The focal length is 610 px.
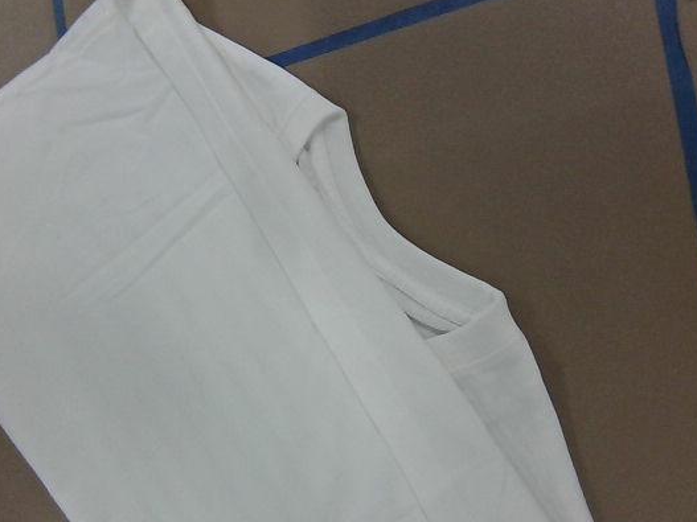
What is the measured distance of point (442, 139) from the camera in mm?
350

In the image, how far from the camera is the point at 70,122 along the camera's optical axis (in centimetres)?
44.4

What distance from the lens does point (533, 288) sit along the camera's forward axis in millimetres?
332

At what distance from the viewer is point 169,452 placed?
406 mm

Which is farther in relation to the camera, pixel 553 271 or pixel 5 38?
pixel 5 38

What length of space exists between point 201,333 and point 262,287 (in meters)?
0.055

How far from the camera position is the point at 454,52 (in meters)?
0.348

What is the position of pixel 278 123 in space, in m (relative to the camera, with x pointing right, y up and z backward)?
(-0.044, 0.086, -0.384)

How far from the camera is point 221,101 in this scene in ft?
1.308

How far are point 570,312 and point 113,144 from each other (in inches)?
12.65

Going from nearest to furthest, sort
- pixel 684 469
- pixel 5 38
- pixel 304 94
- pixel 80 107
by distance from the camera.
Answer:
pixel 684 469
pixel 304 94
pixel 80 107
pixel 5 38

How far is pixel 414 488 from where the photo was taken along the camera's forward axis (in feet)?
1.135

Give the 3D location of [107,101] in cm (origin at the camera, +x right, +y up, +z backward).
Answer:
(-17.2, 11.4, -43.4)

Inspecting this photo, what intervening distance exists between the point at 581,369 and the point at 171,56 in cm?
32.6

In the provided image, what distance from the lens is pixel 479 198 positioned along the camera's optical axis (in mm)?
343

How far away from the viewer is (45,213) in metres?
0.449

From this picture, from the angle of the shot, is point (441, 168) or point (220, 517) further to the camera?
point (220, 517)

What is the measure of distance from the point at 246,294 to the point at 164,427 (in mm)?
111

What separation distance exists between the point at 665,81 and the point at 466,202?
0.115m

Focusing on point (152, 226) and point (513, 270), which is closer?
point (513, 270)

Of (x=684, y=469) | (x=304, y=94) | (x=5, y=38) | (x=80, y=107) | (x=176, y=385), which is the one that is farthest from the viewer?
(x=5, y=38)

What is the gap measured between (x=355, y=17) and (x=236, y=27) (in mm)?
85

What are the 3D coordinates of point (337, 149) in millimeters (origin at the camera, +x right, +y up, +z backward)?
(-6, 67, -367)
